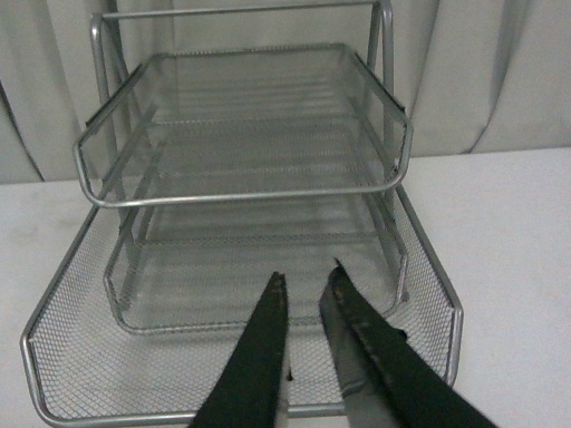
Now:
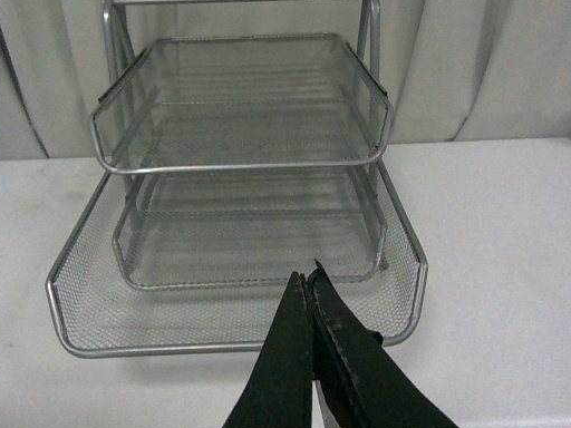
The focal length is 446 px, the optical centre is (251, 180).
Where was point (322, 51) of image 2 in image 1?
[330, 63]
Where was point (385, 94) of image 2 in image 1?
[402, 109]
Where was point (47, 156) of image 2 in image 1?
[41, 179]
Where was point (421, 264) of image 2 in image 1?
[455, 310]
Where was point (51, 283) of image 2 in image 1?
[27, 339]
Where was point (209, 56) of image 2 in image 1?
[209, 70]
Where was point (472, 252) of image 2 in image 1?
[501, 279]
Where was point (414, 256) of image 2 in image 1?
[447, 300]
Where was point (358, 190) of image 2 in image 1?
[374, 213]
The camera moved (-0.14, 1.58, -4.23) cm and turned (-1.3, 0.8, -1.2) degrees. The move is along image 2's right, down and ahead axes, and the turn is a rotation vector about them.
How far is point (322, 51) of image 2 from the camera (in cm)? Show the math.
Match in image 1: (330, 63)
Lens distortion: small
Corrected for the turn = (330, 63) rotated by (1.3, -0.8, 1.2) degrees = (327, 54)
Parallax in x = 327 - 322 = 5 px, too small to triangulate
Depth ≈ 66.0 cm
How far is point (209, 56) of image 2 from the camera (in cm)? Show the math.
Match in image 1: (209, 70)
Lens distortion: small
Corrected for the turn = (209, 70) rotated by (1.3, -0.8, 1.2) degrees = (205, 58)
Parallax in x = 205 - 209 = -4 px, too small to triangulate
Depth ≈ 65.9 cm
